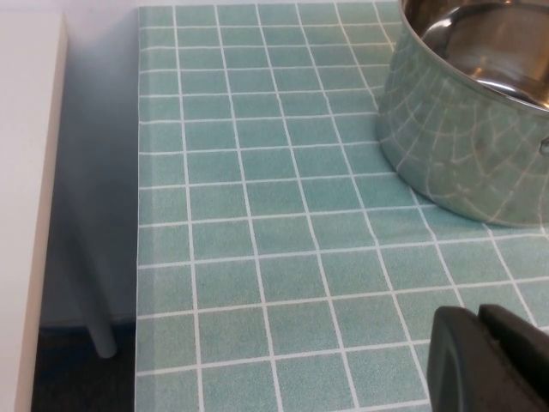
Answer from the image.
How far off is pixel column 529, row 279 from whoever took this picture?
39.9 cm

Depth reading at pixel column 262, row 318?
36.0 cm

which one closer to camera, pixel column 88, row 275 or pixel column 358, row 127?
pixel column 358, row 127

